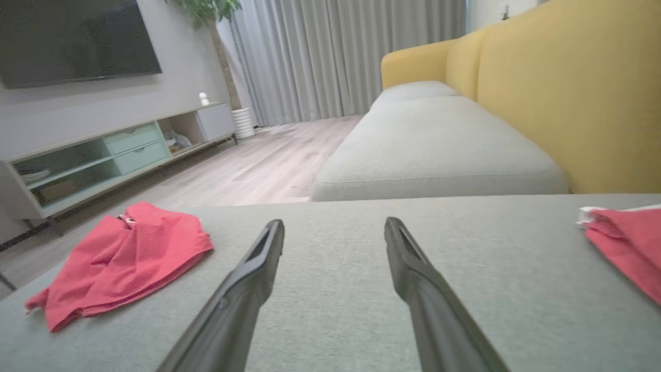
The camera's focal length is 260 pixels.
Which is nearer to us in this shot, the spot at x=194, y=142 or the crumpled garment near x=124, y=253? the crumpled garment near x=124, y=253
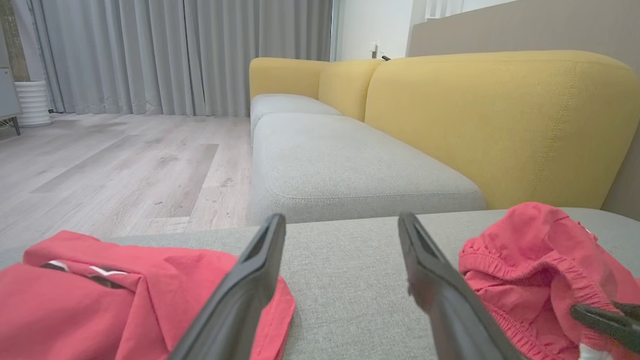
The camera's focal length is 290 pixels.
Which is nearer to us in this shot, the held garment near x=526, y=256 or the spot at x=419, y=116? the held garment near x=526, y=256
